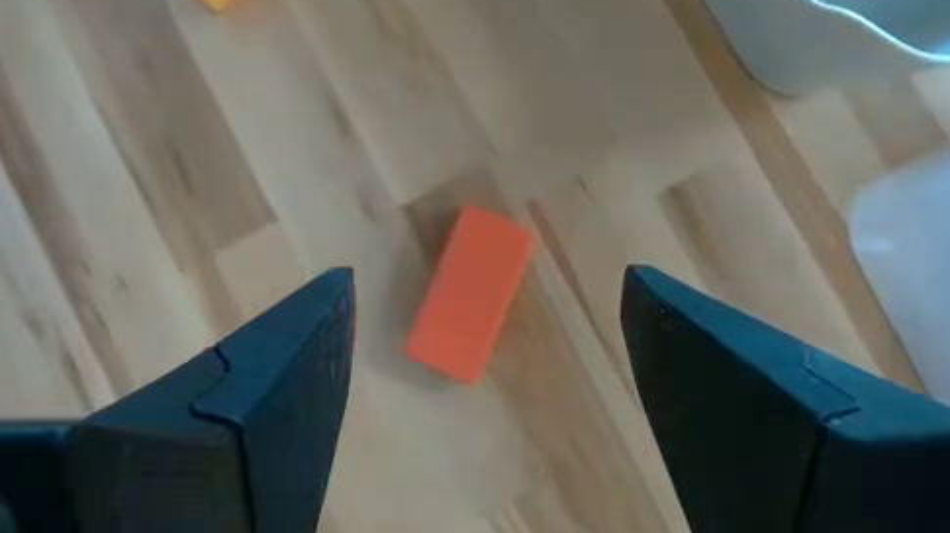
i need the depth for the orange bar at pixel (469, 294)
23 cm
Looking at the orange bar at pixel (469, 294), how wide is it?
3 cm
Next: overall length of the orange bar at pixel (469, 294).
6 cm
